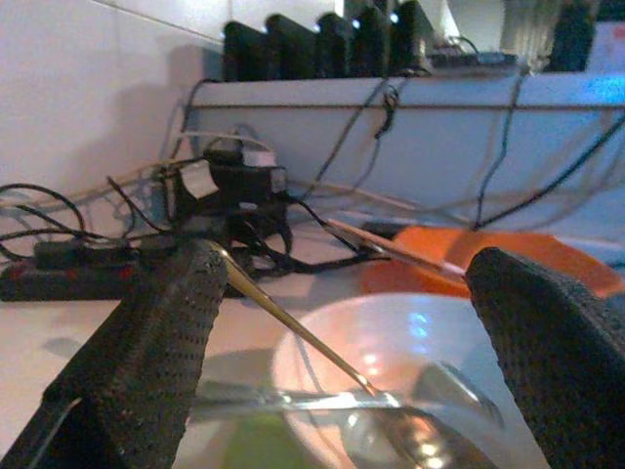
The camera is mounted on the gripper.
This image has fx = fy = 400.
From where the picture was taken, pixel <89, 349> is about 6.2 cm away.
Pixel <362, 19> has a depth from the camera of 59.0 cm.
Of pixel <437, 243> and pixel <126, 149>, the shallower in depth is pixel <437, 243>.
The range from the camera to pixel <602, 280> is 32.3 cm.
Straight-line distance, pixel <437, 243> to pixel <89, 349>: 40.3 cm.
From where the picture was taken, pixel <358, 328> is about 22.9 cm away.
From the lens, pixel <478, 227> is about 51.0 cm away.
